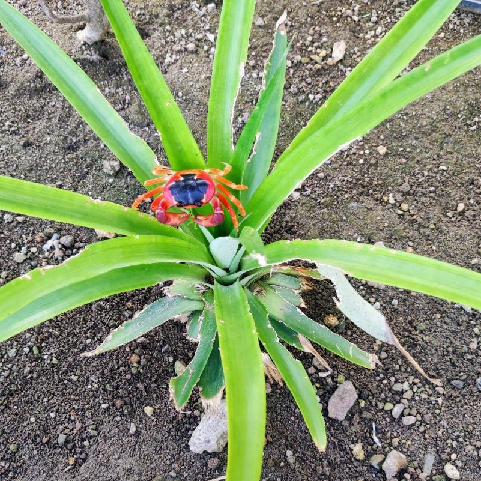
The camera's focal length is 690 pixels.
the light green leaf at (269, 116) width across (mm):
38
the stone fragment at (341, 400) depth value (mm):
1045
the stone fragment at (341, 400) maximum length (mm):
61
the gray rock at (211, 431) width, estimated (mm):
48
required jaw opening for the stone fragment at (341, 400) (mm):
33
